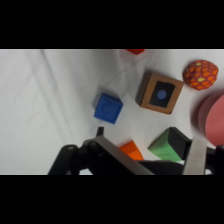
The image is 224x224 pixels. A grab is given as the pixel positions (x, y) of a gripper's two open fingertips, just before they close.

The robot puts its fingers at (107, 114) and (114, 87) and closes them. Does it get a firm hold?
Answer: No

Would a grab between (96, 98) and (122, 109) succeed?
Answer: Yes

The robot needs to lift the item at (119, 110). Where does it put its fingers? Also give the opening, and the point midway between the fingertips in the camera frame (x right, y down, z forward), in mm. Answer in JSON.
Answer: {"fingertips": [[94, 102], [121, 112]], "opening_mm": 79, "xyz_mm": [-11, -16, 320]}

